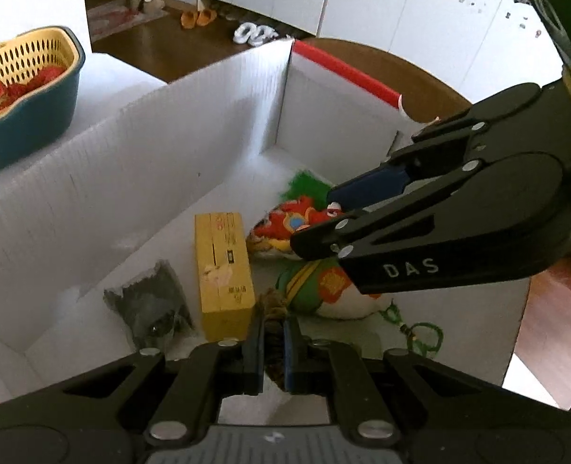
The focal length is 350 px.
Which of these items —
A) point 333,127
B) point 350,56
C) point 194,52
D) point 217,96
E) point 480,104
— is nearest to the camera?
point 480,104

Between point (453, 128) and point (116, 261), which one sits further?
point (116, 261)

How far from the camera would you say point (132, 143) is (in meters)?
0.182

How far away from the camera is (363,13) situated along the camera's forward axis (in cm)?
153.5

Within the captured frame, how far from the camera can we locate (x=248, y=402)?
194 mm

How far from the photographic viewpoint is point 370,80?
0.732 feet

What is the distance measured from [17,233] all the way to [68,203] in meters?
0.033

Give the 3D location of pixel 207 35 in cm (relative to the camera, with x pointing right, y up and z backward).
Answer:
(-50.1, 130.2, -204.2)

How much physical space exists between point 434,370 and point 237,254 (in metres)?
0.153

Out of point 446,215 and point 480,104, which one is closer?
point 446,215

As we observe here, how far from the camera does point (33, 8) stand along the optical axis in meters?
0.719

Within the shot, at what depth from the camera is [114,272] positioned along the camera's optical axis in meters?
0.226

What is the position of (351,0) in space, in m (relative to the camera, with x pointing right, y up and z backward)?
(0.351, 1.195, -1.523)

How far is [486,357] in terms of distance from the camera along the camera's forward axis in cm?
13.6

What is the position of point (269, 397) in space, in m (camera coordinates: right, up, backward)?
(-0.009, -0.100, -0.197)

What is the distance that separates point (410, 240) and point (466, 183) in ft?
0.101

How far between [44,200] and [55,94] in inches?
5.98

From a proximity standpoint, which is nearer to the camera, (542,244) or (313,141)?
(542,244)

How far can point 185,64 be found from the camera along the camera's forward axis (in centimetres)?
178.5

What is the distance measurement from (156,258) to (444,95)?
40.2cm

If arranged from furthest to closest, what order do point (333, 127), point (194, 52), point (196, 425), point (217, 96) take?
1. point (194, 52)
2. point (333, 127)
3. point (217, 96)
4. point (196, 425)

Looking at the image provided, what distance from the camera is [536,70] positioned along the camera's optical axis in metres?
1.173

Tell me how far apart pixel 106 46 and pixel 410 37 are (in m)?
1.810
